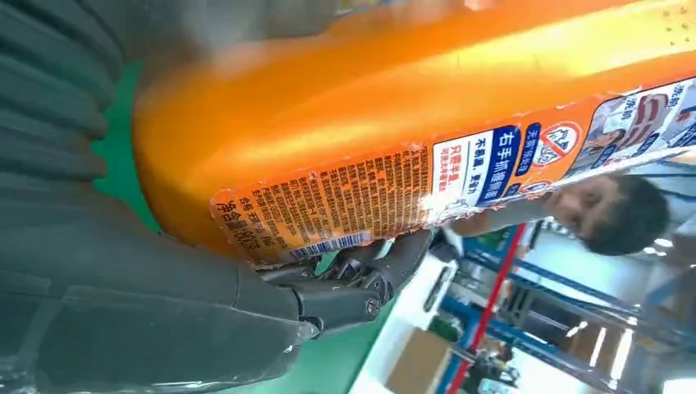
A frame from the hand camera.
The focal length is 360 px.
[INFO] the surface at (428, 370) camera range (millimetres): 1126
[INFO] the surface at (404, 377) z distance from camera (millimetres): 1139
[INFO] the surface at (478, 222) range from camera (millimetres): 1058
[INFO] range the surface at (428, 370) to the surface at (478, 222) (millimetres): 502
